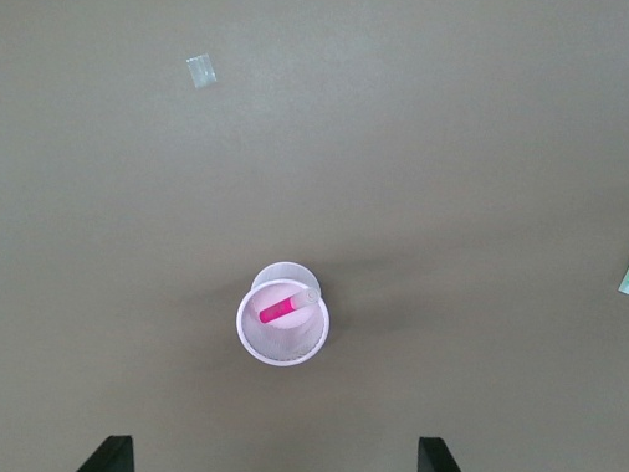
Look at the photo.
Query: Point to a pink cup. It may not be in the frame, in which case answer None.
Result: (282,340)
